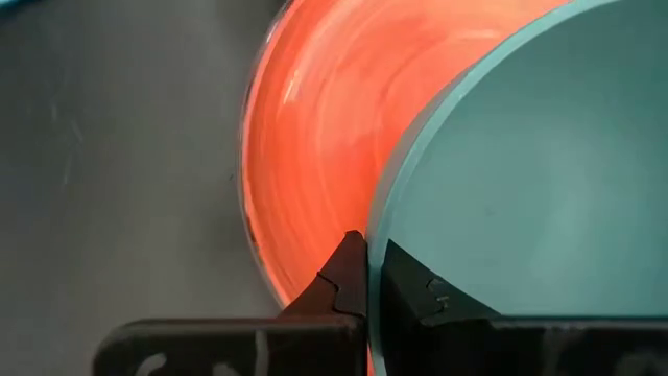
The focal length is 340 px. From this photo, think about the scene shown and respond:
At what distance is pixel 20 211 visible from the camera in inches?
6.49

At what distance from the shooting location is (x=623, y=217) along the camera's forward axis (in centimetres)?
13.0

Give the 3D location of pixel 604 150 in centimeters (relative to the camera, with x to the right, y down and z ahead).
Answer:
(9.9, -1.5, 12.3)

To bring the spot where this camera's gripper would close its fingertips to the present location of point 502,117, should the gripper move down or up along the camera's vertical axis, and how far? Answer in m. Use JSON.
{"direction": "up", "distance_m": 0.043}

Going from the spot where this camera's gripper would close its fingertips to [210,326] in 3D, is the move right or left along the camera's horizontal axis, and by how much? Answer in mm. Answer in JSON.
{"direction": "left", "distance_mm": 23}

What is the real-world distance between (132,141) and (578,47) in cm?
19.2

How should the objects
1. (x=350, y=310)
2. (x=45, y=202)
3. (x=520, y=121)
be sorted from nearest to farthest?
(x=350, y=310) → (x=520, y=121) → (x=45, y=202)

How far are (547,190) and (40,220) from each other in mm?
231

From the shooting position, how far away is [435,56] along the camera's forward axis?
17.6 centimetres

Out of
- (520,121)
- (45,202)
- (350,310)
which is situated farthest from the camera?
(45,202)

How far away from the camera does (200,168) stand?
0.177 m

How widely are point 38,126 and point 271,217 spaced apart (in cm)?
12.4

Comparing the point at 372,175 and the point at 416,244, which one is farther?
the point at 372,175

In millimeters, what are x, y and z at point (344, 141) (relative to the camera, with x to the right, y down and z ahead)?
(4, -25, 173)

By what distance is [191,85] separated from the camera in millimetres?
175

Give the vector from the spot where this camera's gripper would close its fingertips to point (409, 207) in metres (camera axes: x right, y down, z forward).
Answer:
(0.014, -0.014, 0.003)

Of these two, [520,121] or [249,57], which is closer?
[520,121]

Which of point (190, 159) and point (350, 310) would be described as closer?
point (350, 310)

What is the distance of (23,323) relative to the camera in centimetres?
16.7

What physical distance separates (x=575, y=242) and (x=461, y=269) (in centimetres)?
4.9

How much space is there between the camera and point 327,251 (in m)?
0.171

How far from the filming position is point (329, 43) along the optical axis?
0.161 metres

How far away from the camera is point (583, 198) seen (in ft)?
0.423

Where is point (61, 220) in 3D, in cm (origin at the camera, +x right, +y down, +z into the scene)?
(-13.8, 1.5, 16.8)

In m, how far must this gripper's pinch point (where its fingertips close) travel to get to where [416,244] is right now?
0.020

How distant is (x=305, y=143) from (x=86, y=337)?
150mm

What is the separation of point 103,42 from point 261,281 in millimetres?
146
